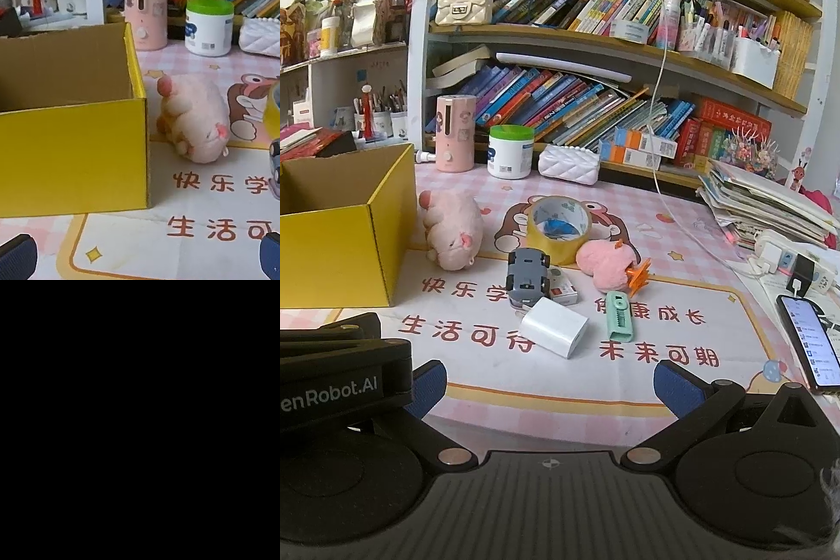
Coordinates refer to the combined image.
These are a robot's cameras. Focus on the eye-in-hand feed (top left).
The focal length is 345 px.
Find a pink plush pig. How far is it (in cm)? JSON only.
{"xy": [194, 123], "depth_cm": 35.1}
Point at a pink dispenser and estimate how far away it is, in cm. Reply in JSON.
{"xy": [146, 6], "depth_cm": 59.7}
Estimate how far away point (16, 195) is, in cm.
29.5
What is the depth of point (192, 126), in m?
0.35
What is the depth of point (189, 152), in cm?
36.0
